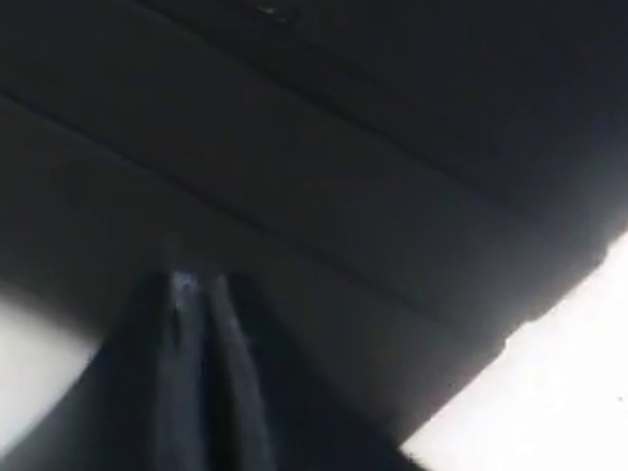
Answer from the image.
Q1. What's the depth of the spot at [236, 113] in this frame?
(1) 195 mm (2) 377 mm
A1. (1)

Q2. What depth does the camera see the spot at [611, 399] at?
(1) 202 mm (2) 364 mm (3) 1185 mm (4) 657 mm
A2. (2)

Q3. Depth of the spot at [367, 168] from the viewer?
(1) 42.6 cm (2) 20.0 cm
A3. (2)

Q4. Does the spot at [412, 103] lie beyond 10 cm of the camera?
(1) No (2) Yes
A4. (2)

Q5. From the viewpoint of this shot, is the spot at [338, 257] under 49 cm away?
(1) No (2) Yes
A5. (2)

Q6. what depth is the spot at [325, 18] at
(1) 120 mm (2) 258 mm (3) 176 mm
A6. (3)

